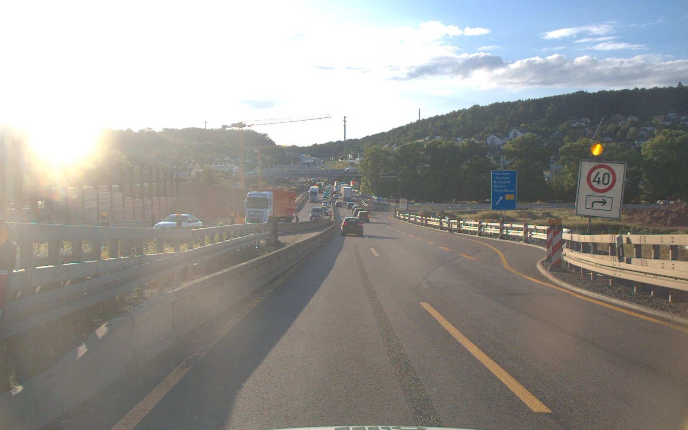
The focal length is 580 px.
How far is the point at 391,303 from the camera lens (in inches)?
427

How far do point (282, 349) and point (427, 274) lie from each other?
9.84 m

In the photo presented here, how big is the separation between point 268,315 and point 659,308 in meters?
6.93

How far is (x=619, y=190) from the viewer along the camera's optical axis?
16.8 m

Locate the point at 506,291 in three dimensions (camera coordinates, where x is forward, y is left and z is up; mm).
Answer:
(12883, -3617, -1621)

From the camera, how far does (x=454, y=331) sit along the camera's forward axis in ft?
26.6

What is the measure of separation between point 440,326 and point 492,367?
2476 mm

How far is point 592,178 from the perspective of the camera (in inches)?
670

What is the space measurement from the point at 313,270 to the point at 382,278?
2551 mm

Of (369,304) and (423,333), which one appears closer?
(423,333)

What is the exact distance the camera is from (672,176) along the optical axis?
16299 millimetres

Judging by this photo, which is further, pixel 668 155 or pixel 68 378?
pixel 668 155

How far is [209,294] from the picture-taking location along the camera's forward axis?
8.55 m

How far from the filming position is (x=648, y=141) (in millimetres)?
16426

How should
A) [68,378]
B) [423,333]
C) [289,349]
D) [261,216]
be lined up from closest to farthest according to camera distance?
1. [68,378]
2. [289,349]
3. [423,333]
4. [261,216]

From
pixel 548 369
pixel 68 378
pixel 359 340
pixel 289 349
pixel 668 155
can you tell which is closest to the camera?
pixel 68 378

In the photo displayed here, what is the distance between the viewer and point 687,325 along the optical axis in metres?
8.89

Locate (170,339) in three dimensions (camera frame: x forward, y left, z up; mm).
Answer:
(6739, 2008, -1371)

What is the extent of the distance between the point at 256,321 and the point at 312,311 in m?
1.29

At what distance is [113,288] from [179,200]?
7049 cm

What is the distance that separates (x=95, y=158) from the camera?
162 ft

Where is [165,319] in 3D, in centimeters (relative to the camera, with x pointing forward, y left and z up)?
(671, 206, -114)

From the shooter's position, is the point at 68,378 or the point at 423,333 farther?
the point at 423,333
